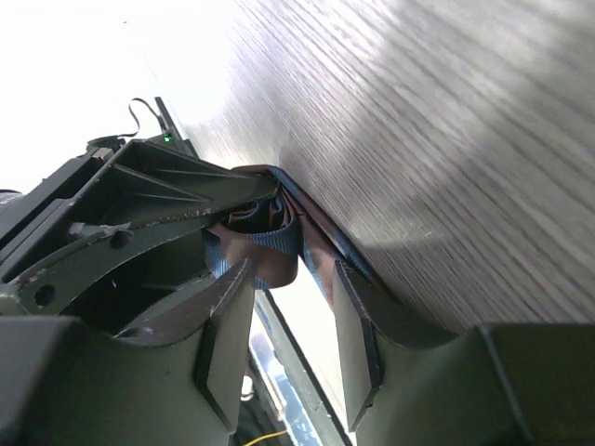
the spot at 448,288 depth ... 102 mm.
depth reading for the spot at 195,426 ... 74 mm.
measured depth of the spot at 445,26 ... 71 mm.
